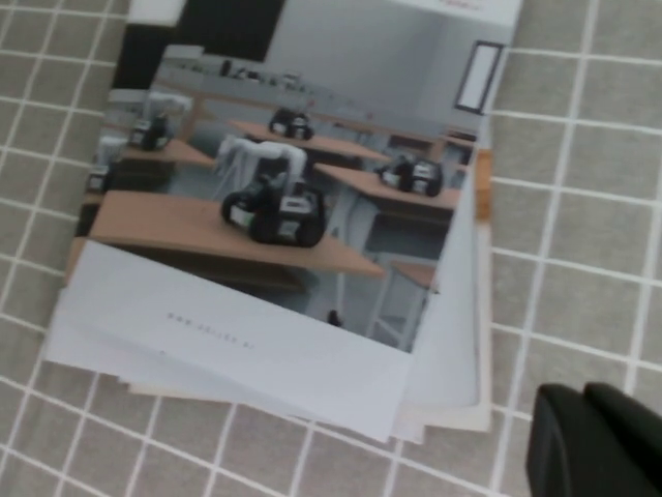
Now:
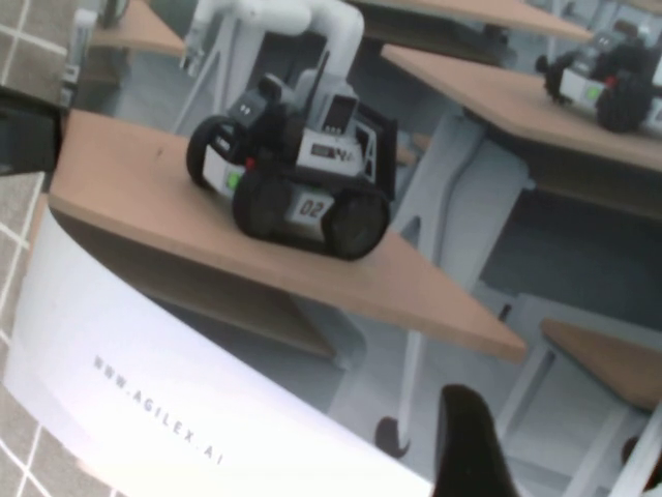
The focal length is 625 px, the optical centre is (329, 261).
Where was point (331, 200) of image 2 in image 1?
[298, 223]
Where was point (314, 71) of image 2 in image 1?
[285, 173]
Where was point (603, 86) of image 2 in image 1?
[399, 176]
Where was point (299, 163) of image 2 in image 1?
[281, 209]
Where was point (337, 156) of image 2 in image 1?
[299, 206]
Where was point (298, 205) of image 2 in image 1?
[283, 227]
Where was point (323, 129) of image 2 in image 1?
[291, 195]
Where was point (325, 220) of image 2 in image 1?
[296, 232]
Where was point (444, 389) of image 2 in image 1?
on the gripper
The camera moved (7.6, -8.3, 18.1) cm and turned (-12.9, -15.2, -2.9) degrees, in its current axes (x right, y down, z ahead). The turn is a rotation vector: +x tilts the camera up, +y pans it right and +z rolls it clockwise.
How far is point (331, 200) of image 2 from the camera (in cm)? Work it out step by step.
In image 1: (298, 223)
Lens distortion: small
With the camera's turn undone = (298, 223) rotated by (12.9, 15.2, 2.9) degrees = (475, 77)
Shift in x = 475 - 331 = 144 px
Pixels from centre = 475 - 329 = 146 px
Depth = (focal length · move right - pixels from centre · move ahead) / shift = (625 · 7.6 - 146 · 18.1) / 144 = (4750 - 2642.6) / 144 = 2107.4 / 144 = 14.6 cm
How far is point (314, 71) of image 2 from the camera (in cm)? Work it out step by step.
In image 1: (285, 173)
Lens distortion: small
With the camera's turn undone = (285, 173) rotated by (12.9, 15.2, 2.9) degrees = (464, 20)
Shift in x = 464 - 314 = 150 px
Pixels from centre = 464 - 329 = 135 px
Depth = (focal length · move right - pixels from centre · move ahead) / shift = (625 · 7.6 - 135 · 18.1) / 150 = (4750 - 2443.5) / 150 = 2306.5 / 150 = 15.4 cm
